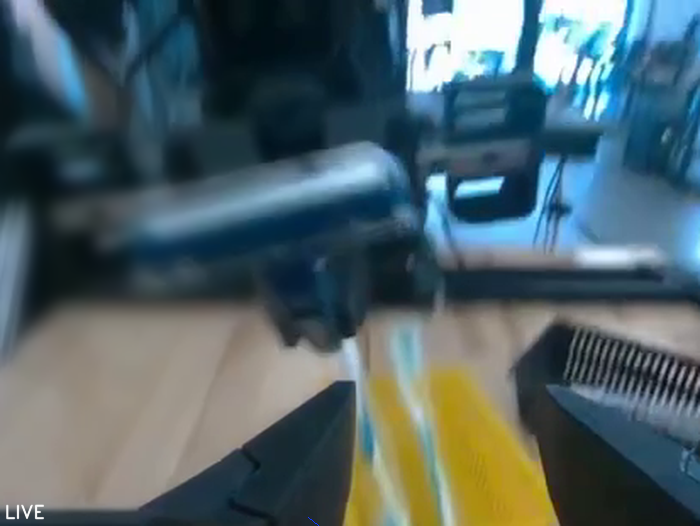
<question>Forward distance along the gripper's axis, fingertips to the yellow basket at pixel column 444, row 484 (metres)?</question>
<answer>0.18m</answer>
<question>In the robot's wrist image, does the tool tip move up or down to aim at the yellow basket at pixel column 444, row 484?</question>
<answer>down</answer>
